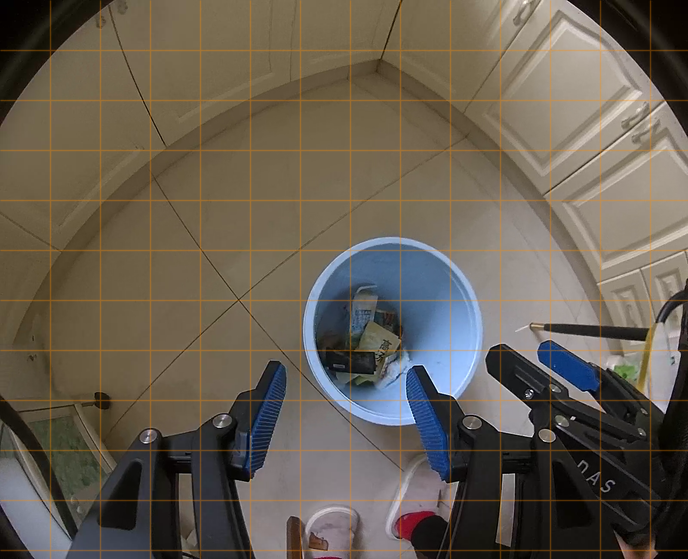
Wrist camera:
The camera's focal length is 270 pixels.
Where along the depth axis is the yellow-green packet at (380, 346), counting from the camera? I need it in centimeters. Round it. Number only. 47
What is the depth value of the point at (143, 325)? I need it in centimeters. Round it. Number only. 46
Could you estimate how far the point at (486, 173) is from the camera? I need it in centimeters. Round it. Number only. 67
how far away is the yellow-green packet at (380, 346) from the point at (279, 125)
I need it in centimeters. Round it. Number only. 59
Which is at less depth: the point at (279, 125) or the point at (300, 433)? point at (300, 433)
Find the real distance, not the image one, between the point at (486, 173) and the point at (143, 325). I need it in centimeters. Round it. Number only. 97
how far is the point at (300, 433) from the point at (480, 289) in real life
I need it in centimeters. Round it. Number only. 51
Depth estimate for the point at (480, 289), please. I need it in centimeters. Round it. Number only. 59
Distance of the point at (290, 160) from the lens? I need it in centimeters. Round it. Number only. 57
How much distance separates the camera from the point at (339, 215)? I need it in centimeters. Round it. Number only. 57
